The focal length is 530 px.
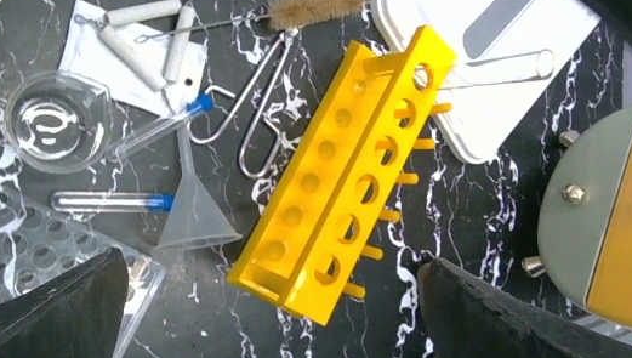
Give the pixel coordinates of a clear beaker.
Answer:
[55,120]

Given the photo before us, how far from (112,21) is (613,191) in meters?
0.486

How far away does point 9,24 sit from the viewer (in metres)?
0.327

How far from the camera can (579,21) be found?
62.1 cm

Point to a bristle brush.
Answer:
[314, 7]

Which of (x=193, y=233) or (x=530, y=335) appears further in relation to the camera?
(x=193, y=233)

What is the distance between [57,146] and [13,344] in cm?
29.6

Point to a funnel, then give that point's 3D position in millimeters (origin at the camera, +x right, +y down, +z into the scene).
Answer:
(193, 214), at (-88, 25, 368)

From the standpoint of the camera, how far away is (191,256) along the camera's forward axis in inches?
15.79

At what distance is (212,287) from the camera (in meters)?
0.411

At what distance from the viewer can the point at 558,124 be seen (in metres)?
0.638

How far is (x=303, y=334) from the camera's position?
0.460 metres

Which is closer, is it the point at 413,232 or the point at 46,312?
the point at 46,312

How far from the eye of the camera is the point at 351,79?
1.499ft

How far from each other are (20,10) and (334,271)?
0.892 ft

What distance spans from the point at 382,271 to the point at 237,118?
0.206 meters

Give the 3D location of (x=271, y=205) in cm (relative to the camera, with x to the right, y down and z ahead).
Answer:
(-3.7, 2.2, 42.8)

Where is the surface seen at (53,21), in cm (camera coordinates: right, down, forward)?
(-17.5, -10.5, 34.1)

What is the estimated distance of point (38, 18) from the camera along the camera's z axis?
336 millimetres

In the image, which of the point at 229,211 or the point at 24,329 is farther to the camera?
the point at 229,211
